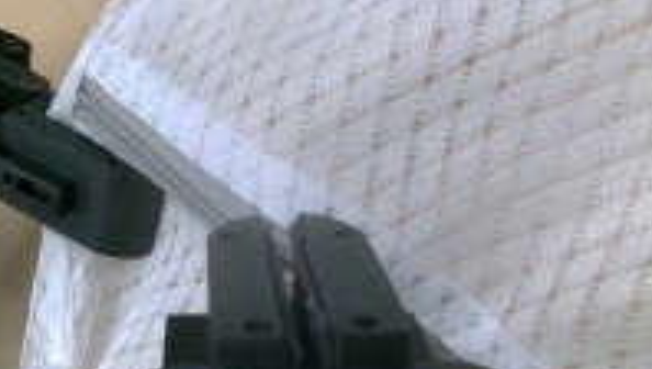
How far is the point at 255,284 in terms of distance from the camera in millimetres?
82

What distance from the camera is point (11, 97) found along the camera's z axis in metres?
0.13

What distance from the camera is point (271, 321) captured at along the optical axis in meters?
0.08

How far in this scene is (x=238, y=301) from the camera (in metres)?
0.08

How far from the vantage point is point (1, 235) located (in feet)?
0.90

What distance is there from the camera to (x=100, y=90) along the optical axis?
124 mm
